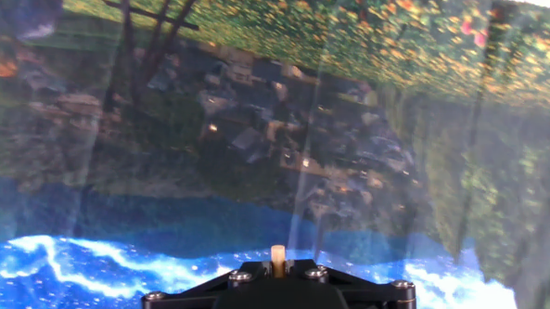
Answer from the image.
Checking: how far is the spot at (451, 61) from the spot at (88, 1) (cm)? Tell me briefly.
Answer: They're about 47.5 centimeters apart.
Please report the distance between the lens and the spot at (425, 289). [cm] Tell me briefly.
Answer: 50.4 centimeters.
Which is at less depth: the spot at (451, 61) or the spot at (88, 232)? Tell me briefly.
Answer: The spot at (88, 232), by the look of it.
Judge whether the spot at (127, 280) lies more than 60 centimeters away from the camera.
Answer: No.
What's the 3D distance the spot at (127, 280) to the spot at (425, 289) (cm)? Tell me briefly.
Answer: About 37.1 centimeters.
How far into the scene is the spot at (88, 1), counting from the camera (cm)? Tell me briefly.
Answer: Roughly 44.6 centimeters.
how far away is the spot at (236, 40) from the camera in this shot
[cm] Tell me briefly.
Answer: Its depth is about 47.4 centimeters.
